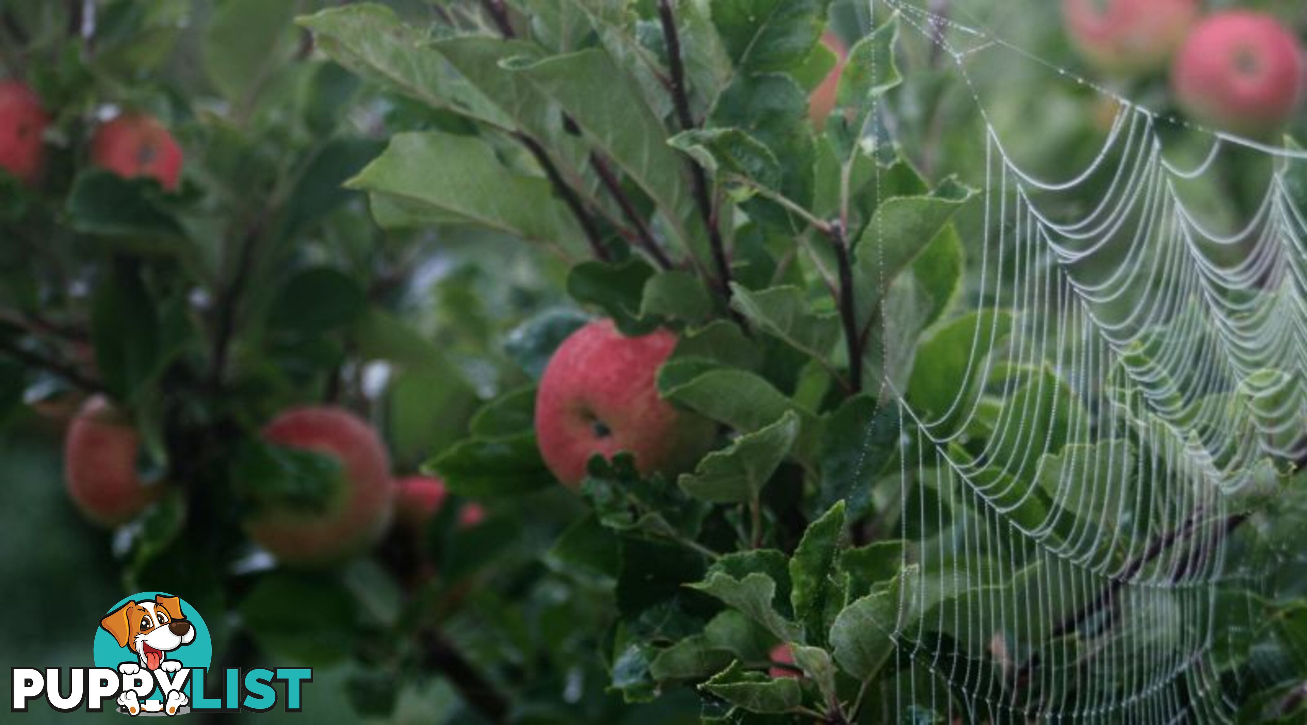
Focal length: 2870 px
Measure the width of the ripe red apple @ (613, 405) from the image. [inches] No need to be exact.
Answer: 3in
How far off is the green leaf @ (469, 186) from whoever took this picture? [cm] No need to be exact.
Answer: 118cm
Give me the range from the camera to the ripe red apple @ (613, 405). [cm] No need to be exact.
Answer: 115cm
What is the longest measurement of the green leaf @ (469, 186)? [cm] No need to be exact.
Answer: 9cm
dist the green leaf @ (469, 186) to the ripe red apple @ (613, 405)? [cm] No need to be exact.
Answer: 11cm
